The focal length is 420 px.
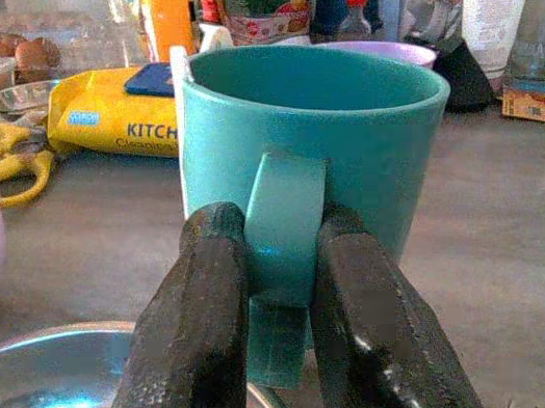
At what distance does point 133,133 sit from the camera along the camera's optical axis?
12.68 inches

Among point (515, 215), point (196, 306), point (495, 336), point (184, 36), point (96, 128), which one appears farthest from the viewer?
point (184, 36)

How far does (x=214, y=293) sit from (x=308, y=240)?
0.083 feet

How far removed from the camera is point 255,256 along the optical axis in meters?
0.082

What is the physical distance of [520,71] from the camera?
47.1 centimetres

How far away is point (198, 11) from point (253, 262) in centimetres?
47.3

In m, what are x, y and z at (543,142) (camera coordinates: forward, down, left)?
(0.366, -0.053, -0.233)

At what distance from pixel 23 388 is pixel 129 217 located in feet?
0.469

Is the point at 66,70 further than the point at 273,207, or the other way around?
the point at 66,70

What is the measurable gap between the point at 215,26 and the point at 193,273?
46.8 centimetres

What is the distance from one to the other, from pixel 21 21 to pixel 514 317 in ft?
2.849

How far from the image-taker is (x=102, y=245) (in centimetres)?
25.6

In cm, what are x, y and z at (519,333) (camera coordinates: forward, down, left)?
(18.7, 5.7, -10.9)

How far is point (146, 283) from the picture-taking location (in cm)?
22.5

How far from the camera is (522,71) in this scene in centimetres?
47.0

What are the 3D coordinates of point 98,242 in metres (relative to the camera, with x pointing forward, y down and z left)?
(0.260, 0.024, 0.109)

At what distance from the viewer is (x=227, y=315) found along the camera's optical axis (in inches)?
2.40

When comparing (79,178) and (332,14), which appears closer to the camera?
(79,178)

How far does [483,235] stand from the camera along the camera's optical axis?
0.254m

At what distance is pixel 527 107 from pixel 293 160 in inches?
16.59

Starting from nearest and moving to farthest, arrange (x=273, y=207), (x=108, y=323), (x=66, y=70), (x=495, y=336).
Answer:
(x=273, y=207), (x=108, y=323), (x=495, y=336), (x=66, y=70)

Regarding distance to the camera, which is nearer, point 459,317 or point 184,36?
point 459,317

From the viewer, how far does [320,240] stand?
8.1 cm
